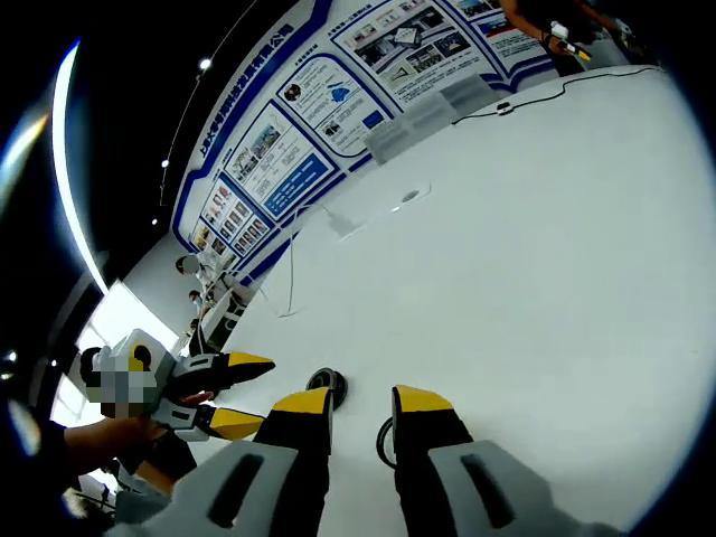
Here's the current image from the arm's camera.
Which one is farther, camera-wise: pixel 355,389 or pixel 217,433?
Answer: pixel 355,389
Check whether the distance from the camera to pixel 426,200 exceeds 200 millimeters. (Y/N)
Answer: Y.
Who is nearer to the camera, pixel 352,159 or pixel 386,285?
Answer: pixel 386,285
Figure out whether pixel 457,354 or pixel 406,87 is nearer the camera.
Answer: pixel 457,354
